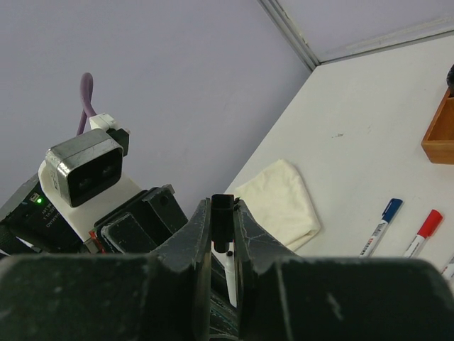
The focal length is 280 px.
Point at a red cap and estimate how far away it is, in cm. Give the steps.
Position in the image: (434, 219)
Edge pixels: (422, 236), (438, 212)
Span in the image = √((438 − 422)² + (236 − 212)²) = 29 px
True span ≈ 3.8 cm
Distance from the camera = focal length × true span ÷ span in the image = 280 × 3.8 ÷ 29 = 36.7 cm
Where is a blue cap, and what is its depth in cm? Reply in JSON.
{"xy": [394, 204], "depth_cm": 41.2}
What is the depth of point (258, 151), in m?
0.810
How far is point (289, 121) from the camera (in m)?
0.791
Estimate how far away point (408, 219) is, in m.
0.394
